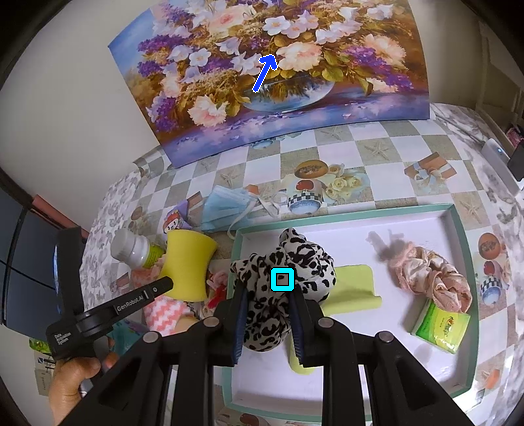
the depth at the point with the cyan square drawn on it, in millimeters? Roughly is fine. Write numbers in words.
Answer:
One hundred five millimetres
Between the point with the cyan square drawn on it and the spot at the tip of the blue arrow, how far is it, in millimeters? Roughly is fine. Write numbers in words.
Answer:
Three hundred forty-four millimetres
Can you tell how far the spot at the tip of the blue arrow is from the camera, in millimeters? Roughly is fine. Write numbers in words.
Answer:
Two hundred forty-four millimetres
